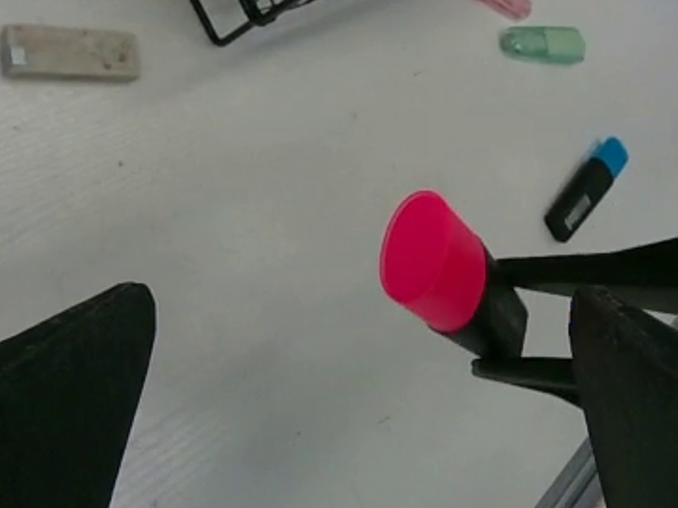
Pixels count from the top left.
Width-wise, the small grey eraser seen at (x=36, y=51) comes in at 2.1cm.
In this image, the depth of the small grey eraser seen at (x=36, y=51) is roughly 29.8cm.
